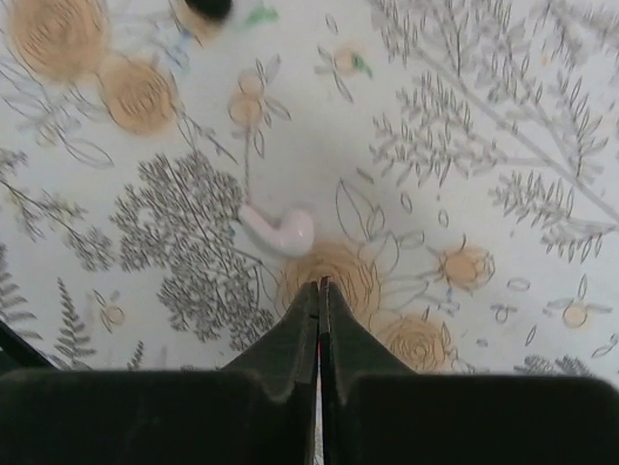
Question: Range to the point at (244, 183) in cm? Leave out the unit.
Answer: 18.2

Question: Can you estimate how far the point at (551, 118) is from the point at (244, 183) in cm? Leave out the unit.
Answer: 11.8

Question: Guess how far the point at (551, 118) is from the lens. Report lengths in cm. Leave out the unit.
Answer: 16.6

Question: At what distance from the camera does the point at (134, 48) appear in cm? Leave out the unit.
Answer: 17.9

Question: Can you tell how far the point at (476, 161) is from the camera in cm? Leave out the unit.
Answer: 17.2

Question: Please verify whether the lens is less than 10 cm from the point at (51, 4).
Answer: nope

Question: Could you work out the distance between the point at (54, 366) and the point at (476, 161) in cm? Leave out the unit.
Answer: 19.8

Question: What's the depth of the point at (54, 366) in this frame in cm? Leave out the unit.
Answer: 20.5

